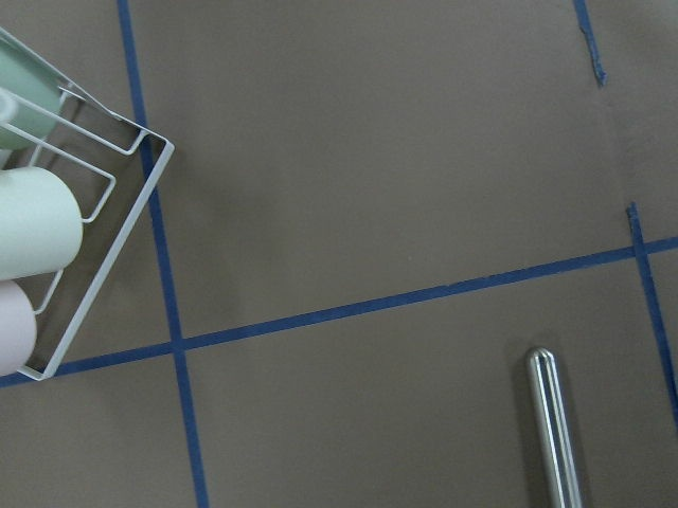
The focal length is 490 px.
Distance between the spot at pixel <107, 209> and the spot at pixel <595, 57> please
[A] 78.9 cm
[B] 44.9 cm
B

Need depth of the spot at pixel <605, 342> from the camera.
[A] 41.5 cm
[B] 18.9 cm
A

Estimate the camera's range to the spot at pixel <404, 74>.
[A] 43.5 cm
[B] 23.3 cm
A

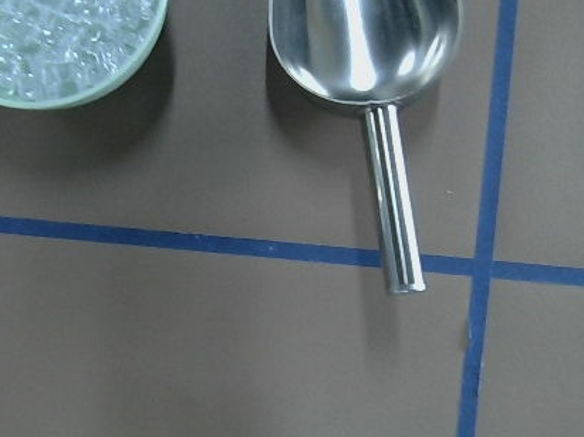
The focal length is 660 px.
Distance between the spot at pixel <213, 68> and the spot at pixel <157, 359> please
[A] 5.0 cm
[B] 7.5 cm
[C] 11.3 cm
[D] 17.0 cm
D

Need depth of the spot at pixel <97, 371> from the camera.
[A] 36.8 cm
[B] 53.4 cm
A

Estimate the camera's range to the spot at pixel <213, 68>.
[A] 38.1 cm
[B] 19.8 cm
A

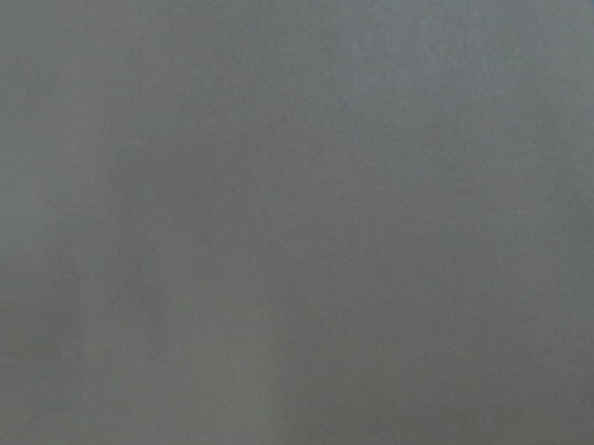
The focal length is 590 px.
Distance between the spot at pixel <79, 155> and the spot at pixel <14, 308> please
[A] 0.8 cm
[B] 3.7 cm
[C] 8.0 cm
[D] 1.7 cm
C

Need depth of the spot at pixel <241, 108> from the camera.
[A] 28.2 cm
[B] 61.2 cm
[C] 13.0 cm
A

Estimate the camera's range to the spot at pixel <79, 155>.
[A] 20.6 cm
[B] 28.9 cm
B

